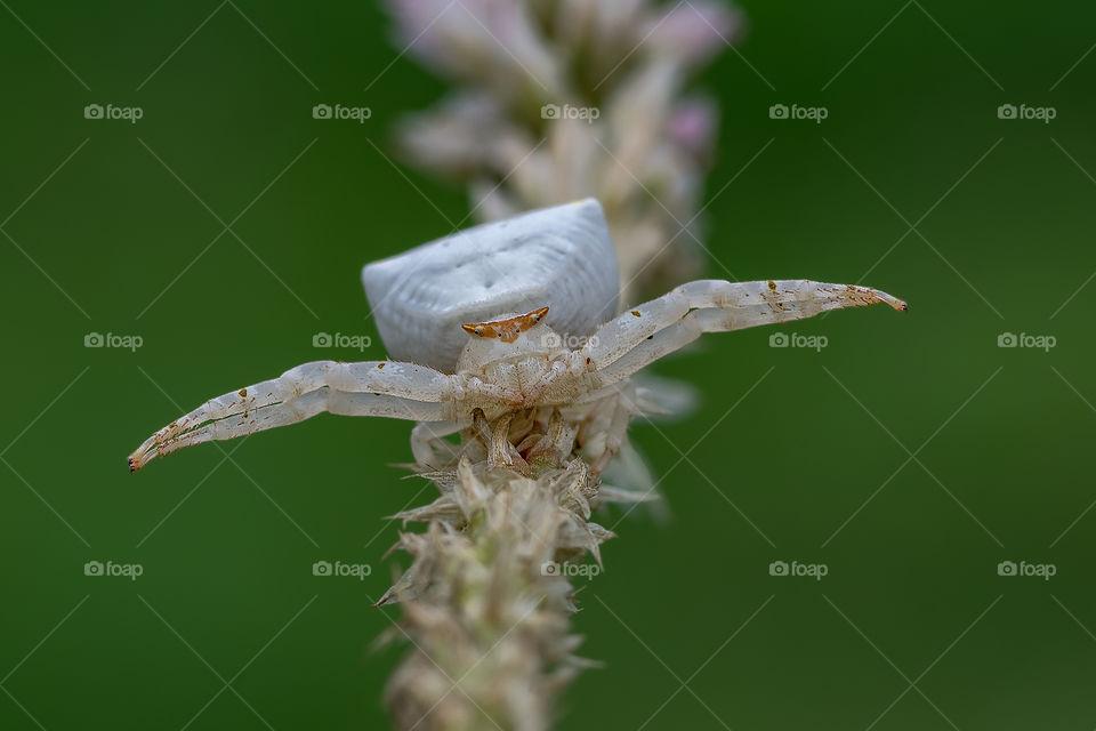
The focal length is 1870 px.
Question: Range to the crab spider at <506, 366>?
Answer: 5.2 centimeters

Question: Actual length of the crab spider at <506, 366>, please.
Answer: 2.2 centimeters

